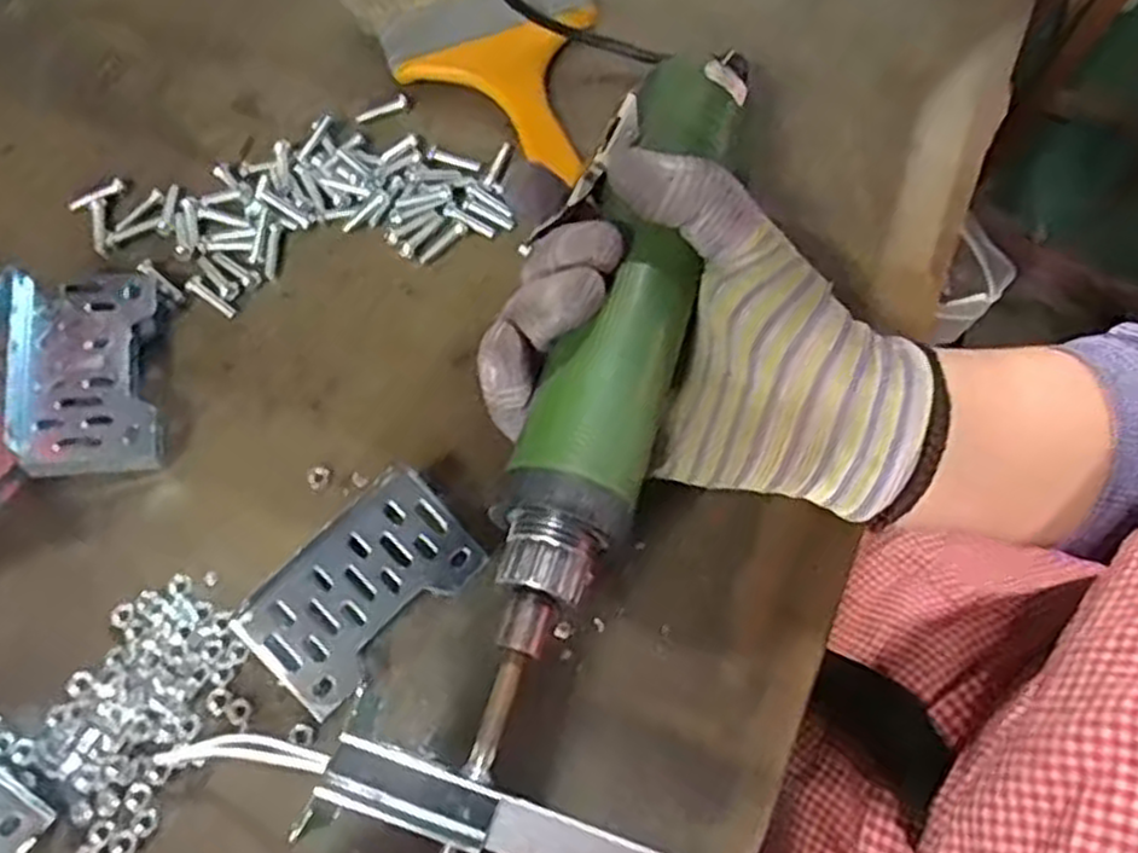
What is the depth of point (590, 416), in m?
0.259
